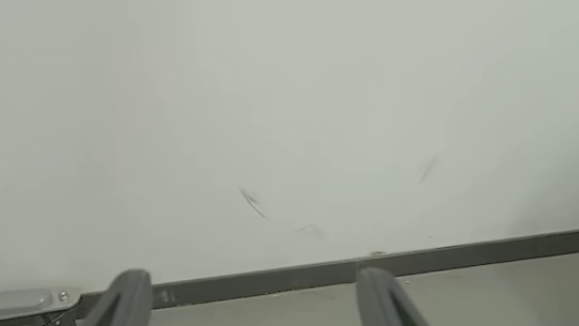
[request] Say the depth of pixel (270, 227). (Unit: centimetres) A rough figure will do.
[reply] About 83 cm.
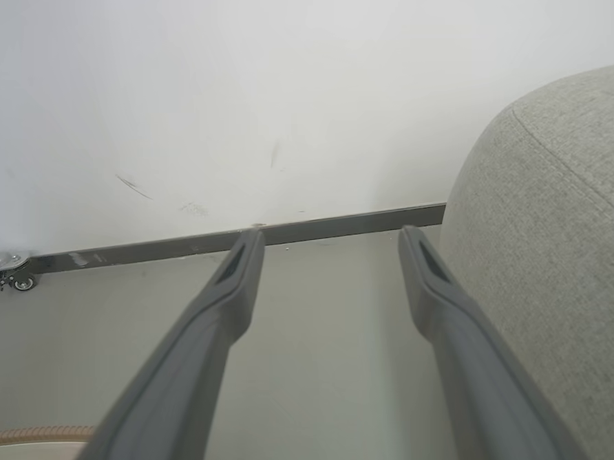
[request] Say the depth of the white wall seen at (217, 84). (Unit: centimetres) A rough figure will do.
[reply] About 53 cm.
